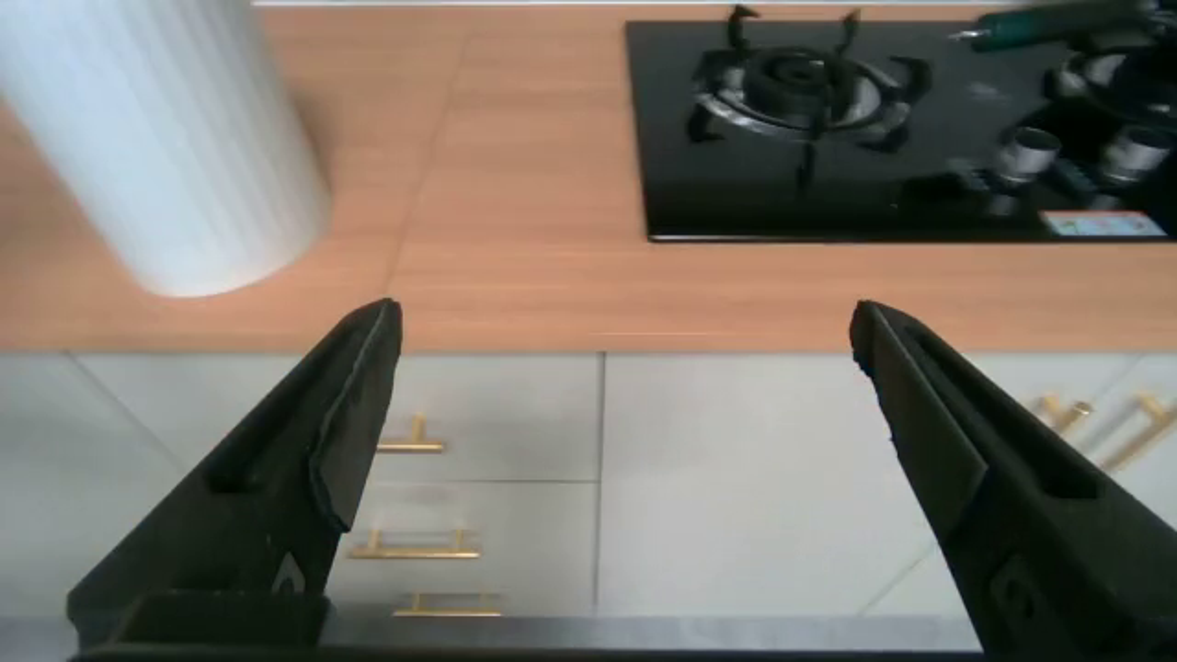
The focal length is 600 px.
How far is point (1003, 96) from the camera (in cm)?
63.8
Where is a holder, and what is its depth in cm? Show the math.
Position in the image: (175, 138)
Opposite edges: (58, 172), (276, 75)
Span in pixels = sqrt((276 - 58)**2 + (172 - 75)**2) = 239 px
Physical span ~ 14.3 cm
Depth = focal length * physical span / span in pixels = 600 * 14.3 / 239 = 35.9 cm
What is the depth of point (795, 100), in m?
0.619
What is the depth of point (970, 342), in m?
0.432
